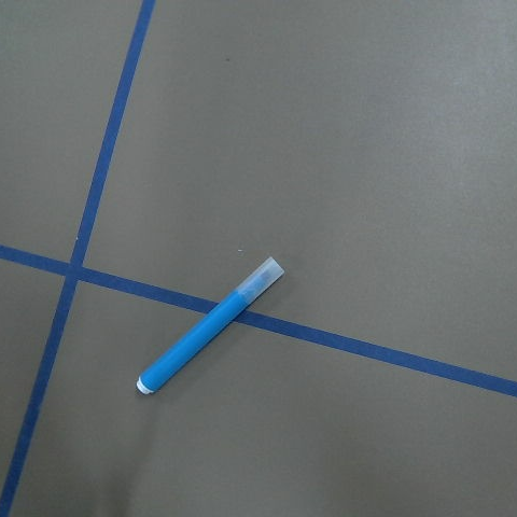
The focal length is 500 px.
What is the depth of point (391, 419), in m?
0.348
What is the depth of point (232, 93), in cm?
37.9
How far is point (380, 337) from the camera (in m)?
0.354
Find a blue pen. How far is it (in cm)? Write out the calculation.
Location: (269, 271)
Edge pixels: (140, 390), (277, 263)
Size in the image = √((277 - 140)² + (390 - 263)²) = 187 px
Physical size ≈ 13.1 cm
Depth = focal length × physical size / size in the image = 500 × 13.1 / 187 = 35.0 cm
